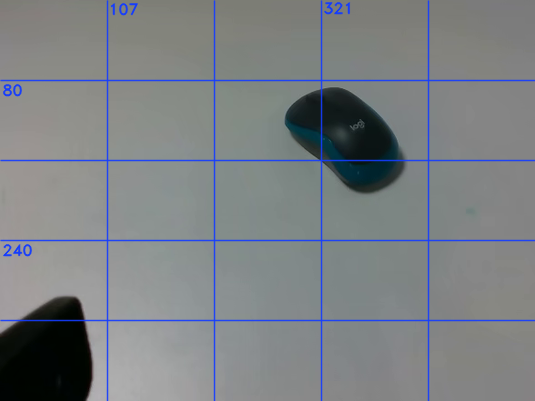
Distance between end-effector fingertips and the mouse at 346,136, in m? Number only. 0.277
